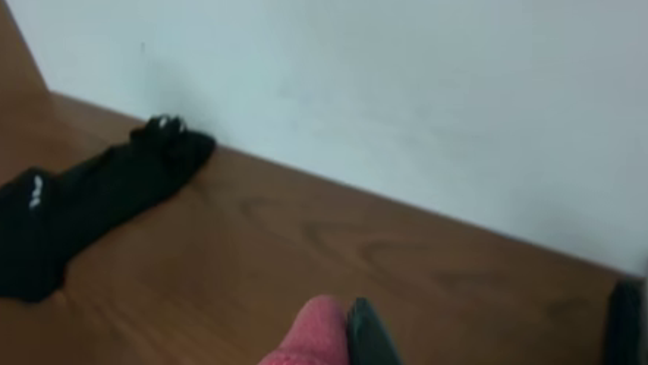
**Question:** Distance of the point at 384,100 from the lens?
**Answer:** 612 mm or so.

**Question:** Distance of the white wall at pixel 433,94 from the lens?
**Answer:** 571 mm or so.

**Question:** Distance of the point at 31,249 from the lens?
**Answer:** 664 mm or so.

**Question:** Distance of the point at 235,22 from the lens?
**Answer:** 657 mm or so.

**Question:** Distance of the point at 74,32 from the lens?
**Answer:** 862 mm or so.

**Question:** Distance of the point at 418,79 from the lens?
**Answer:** 567 mm or so.

